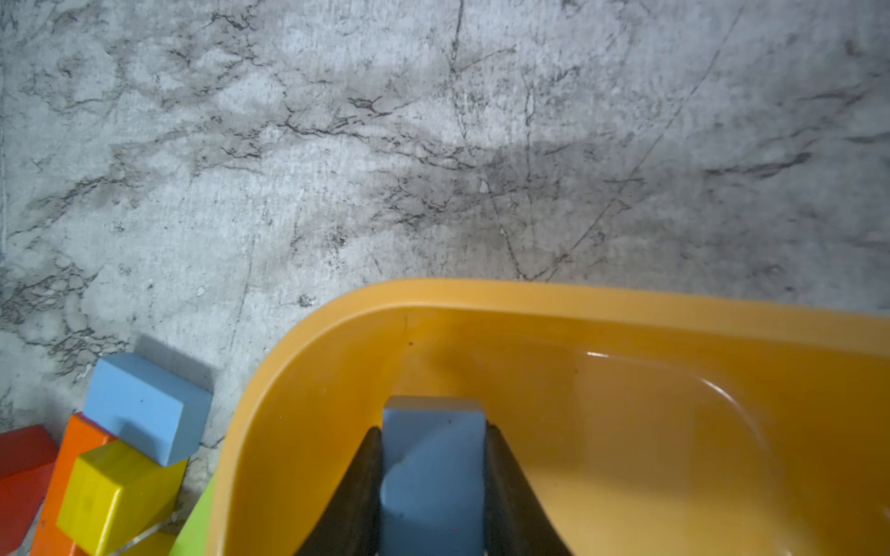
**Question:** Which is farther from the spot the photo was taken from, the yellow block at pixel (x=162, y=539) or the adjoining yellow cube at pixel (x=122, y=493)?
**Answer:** That's the yellow block.

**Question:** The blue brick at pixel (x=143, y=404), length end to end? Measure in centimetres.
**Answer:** close to 6.4 cm

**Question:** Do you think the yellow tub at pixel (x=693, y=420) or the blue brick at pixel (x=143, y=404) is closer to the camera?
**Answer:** The yellow tub is in front.

